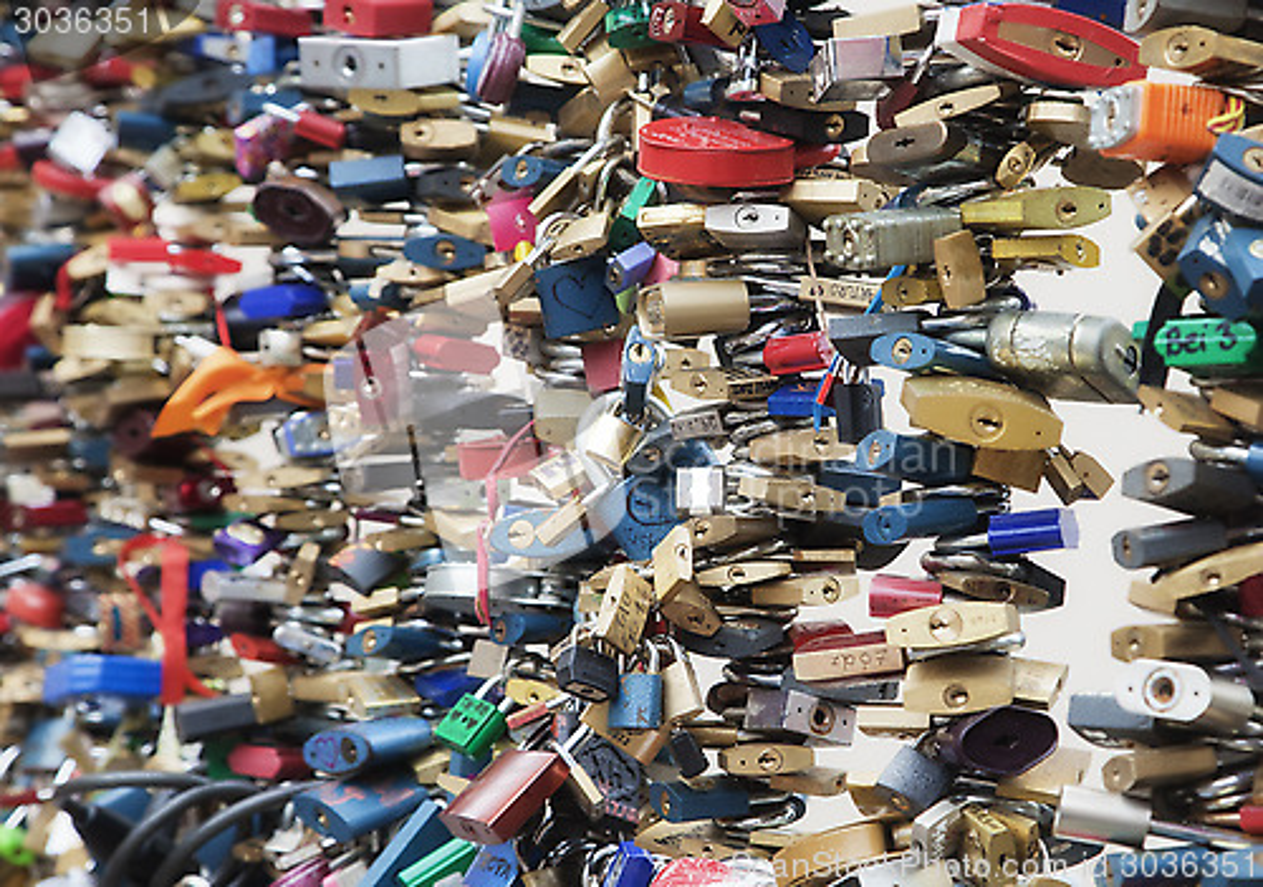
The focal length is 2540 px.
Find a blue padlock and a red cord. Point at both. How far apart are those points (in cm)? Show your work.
Blue padlock: pixel (359, 804), depth ≈ 101.1 cm
Red cord: pixel (491, 516), depth ≈ 99.1 cm
Difference across the image ≈ 12.7 cm
Depth difference = 101.1 - 99.1 = 2.0 cm
Straight-line distance = √(difference across the image² + depth difference²) = √(12.7² + 2.0²) = 12.9 cm
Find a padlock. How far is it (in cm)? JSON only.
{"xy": [503, 797], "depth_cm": 91.6}
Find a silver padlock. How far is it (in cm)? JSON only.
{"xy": [1064, 355], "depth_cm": 80.4}
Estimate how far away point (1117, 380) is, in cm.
80.1
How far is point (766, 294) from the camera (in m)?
0.908
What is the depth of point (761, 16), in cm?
87.6
